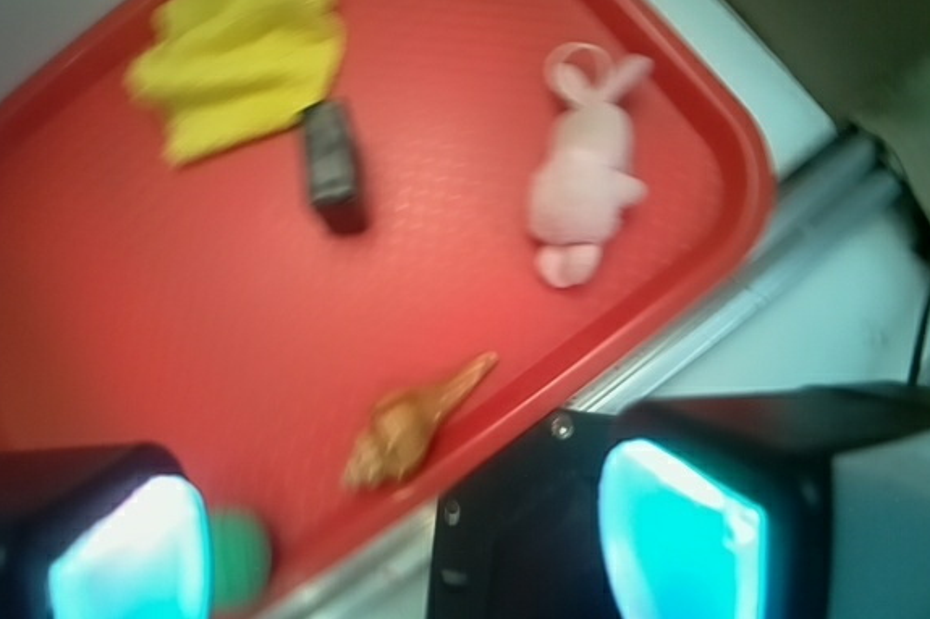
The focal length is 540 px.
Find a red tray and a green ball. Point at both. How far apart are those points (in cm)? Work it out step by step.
Red tray: pixel (109, 296), depth ≈ 27.3 cm
Green ball: pixel (243, 556), depth ≈ 21.7 cm
Offset across the image ≈ 13.7 cm
Depth offset = 27.3 - 21.7 = 5.6 cm
Straight-line distance = √(offset across the image² + depth offset²) = √(13.7² + 5.6²) = 14.8 cm
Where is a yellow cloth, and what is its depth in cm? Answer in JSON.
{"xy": [249, 47], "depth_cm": 26.9}
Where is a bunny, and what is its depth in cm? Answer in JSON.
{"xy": [584, 185], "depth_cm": 22.0}
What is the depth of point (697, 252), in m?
0.238
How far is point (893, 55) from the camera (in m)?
0.206
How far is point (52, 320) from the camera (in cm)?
27.4
